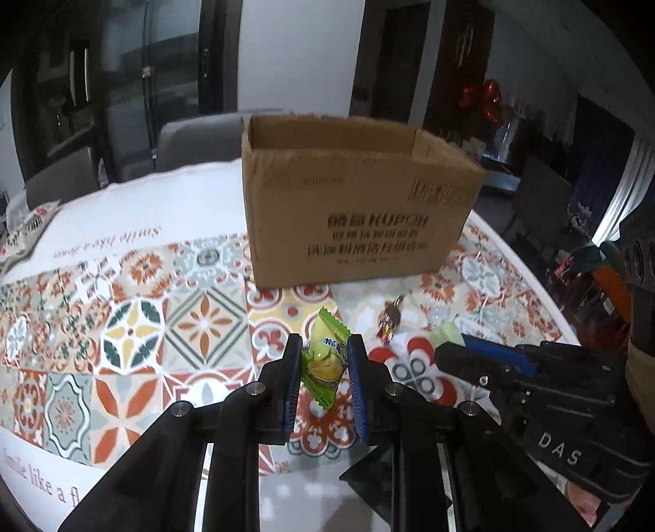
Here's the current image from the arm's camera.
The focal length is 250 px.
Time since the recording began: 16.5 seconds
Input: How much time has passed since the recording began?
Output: 16.5 seconds have passed since the recording began.
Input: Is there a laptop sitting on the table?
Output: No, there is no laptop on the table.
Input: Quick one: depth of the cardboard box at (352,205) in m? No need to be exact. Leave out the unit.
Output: 0.20
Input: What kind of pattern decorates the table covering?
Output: Colourful patchwork of ornate tiles
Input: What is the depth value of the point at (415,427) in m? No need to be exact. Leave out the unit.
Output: 0.06
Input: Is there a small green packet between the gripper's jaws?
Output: Yes, a small green packet is between the jaws.
